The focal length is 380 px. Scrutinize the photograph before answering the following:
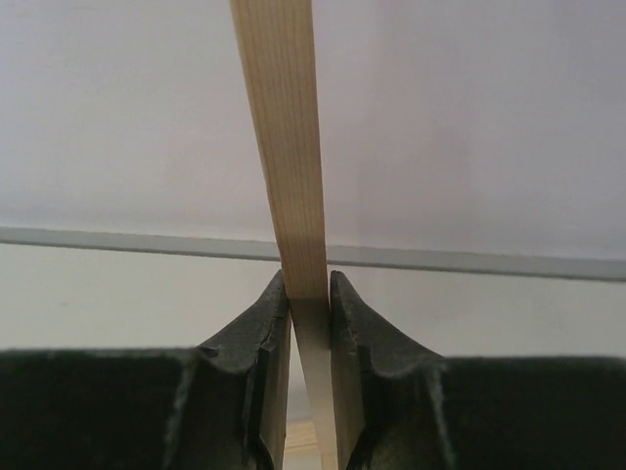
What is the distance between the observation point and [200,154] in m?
0.346

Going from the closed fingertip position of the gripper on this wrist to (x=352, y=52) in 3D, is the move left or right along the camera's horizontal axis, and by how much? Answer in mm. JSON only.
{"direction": "right", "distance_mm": 27}

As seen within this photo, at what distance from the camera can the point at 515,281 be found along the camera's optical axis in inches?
14.24

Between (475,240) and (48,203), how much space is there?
46.5cm

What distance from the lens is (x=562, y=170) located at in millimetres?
309

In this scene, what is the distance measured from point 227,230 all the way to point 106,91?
0.570 ft

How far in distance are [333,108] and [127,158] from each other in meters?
0.205

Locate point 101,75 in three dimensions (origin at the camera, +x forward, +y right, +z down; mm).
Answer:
(300, -171, -126)

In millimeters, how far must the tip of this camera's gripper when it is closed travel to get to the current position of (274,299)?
41

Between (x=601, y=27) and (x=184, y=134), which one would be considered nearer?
(x=601, y=27)

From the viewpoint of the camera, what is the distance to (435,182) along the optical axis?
13.21 inches

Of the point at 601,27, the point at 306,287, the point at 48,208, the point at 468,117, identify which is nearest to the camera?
the point at 306,287

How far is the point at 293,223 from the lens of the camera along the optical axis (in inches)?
3.72

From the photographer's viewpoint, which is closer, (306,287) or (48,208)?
(306,287)

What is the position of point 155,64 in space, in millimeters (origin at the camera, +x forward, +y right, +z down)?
(286, -122, -129)

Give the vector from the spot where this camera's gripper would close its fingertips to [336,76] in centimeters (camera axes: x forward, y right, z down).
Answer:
(12.6, 1.7, -13.1)

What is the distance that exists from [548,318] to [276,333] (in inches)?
13.00

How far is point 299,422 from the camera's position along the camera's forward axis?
0.278 meters

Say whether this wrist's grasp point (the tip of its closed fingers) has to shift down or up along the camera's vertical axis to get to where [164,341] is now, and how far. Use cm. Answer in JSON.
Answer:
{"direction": "down", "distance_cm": 7.9}

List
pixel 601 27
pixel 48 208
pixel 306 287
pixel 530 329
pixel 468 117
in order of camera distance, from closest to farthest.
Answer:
pixel 306 287 → pixel 601 27 → pixel 468 117 → pixel 530 329 → pixel 48 208

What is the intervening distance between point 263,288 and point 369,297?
4.07 inches

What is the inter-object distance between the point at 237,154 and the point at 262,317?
0.877ft

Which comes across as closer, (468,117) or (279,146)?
(279,146)

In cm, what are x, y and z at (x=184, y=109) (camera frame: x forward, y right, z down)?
(31.3, -10.9, -10.3)

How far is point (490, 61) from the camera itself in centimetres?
25.4

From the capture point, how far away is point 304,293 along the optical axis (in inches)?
4.40

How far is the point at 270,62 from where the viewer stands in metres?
0.069
